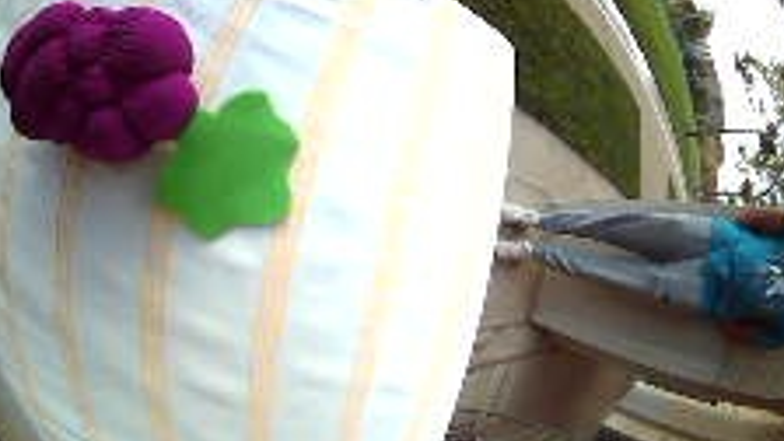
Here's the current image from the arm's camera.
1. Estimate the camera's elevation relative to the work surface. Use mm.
The camera is at 144mm.
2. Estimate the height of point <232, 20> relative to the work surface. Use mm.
It's 0mm up.
